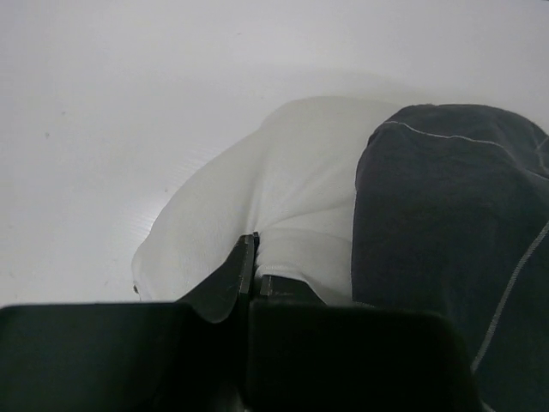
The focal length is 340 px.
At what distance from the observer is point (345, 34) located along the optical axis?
378mm

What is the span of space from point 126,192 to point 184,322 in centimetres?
37.5

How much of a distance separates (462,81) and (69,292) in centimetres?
48.6

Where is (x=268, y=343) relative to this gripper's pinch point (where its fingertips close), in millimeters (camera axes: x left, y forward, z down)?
(-6, -117, -4)

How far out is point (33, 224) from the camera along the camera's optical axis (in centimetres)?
38.8

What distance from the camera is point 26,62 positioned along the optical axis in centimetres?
42.0

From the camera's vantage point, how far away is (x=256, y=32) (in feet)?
1.281

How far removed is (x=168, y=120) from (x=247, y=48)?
0.406 feet

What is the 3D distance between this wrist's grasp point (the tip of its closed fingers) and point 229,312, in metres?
0.078

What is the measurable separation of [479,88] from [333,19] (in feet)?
0.580

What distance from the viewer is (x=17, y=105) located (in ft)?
1.357

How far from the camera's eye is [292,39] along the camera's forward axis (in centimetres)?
38.4

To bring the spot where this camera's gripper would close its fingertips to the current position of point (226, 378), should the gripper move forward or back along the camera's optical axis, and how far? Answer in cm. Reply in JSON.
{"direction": "back", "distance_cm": 8.5}

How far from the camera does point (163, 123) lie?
38.7 centimetres

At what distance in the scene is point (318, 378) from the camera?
30mm

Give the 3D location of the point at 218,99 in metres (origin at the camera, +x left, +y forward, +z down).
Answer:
(0.064, 0.384, -0.126)

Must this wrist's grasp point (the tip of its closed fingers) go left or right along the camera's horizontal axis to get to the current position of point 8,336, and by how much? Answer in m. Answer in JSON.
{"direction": "left", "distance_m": 0.020}

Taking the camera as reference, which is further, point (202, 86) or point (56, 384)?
point (202, 86)

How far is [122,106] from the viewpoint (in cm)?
39.6

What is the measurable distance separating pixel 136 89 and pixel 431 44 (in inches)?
13.34

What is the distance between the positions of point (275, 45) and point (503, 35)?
24.6 centimetres

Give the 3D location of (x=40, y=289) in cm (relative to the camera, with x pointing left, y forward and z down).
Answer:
(26.4, 37.6, 9.1)

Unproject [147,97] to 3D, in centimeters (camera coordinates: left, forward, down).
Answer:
(14.9, 39.4, -13.1)

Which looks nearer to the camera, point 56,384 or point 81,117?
point 56,384
